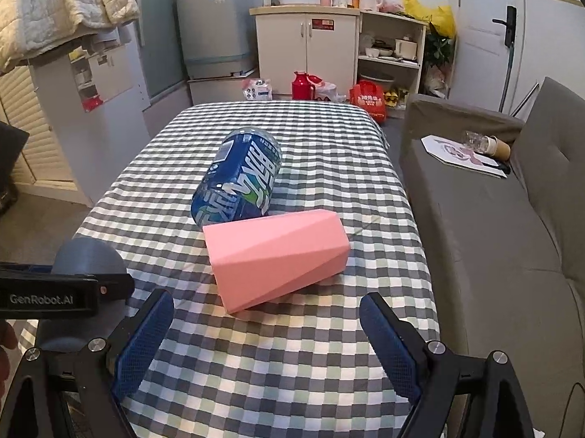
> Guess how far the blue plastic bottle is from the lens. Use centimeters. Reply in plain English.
The blue plastic bottle sits about 19.8 centimeters away.
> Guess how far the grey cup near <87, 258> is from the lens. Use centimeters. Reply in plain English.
The grey cup near <87, 258> sits about 15.1 centimeters away.
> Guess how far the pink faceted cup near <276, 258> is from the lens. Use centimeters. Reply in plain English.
The pink faceted cup near <276, 258> sits about 15.9 centimeters away.
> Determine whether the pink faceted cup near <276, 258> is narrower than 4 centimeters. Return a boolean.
False
